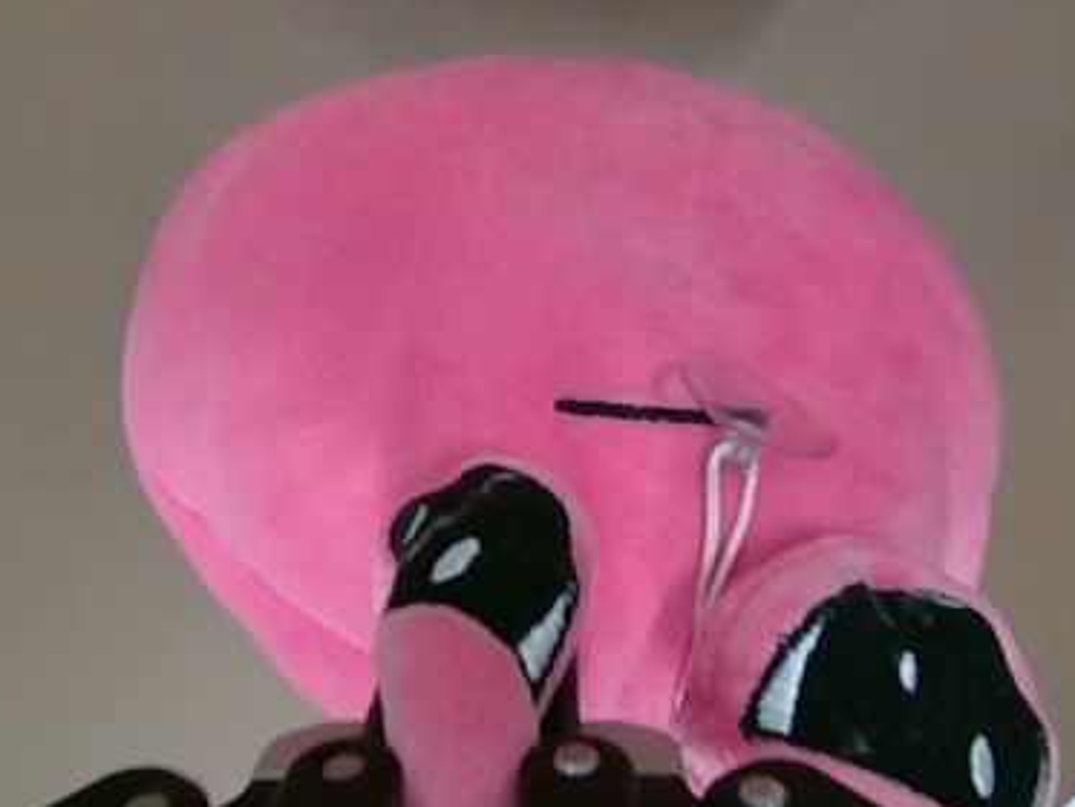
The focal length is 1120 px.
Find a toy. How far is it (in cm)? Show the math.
Position in the image: (537, 364)
Edge pixels: (178, 536), (995, 456)
Size in the image = √((995 − 178)² + (536 − 456)²) = 821 px
Physical size ≈ 14.8 cm
Distance = focal length × physical size ÷ size in the image = 1120 × 14.8 ÷ 821 = 20.2 cm
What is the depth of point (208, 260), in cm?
21.0
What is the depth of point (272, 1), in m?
0.464
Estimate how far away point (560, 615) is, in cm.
13.7
